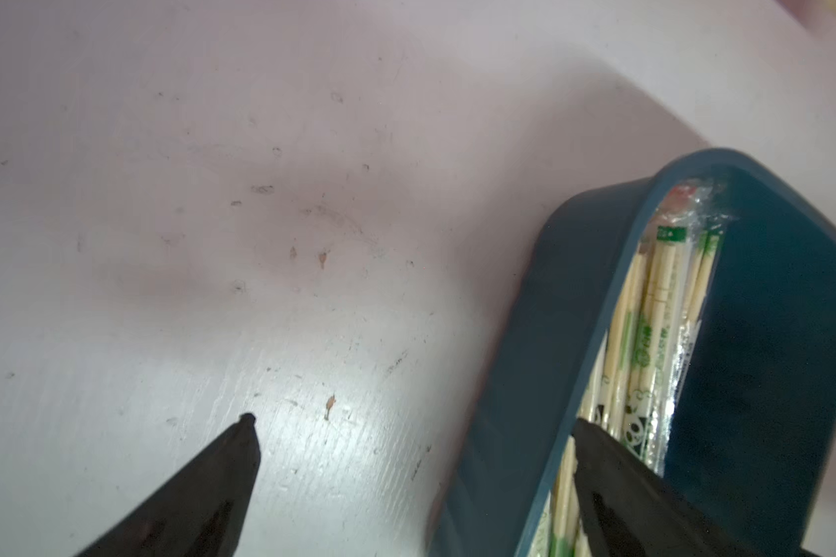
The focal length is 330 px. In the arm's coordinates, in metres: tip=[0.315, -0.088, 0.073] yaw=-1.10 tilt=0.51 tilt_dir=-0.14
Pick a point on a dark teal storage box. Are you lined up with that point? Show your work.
Dark teal storage box: at (781, 335)
Spot straight below the gripper: (369, 364)
Gap right in the picture ≈ 0.225 m
Gap up in the picture ≈ 0.003 m
Picture right, in the arm's axes = (cos(yaw), sin(yaw)) = (cos(-1.10), sin(-1.10)) = (0.454, -0.891)
Picture up, in the arm's axes = (-sin(yaw), cos(yaw)) = (0.891, 0.454)
Move = gap right × picture right + gap up × picture up = 0.225 × (0.454, -0.891) + 0.003 × (0.891, 0.454) = (0.105, -0.199) m
Target = tip + move = (0.315, -0.088) + (0.105, -0.199) = (0.420, -0.287) m
Distance to move = √(0.105² + (-0.199)²) = 0.225 m
Lined up (within 0.02 m)? 0.225 ≥ 0.02, so no
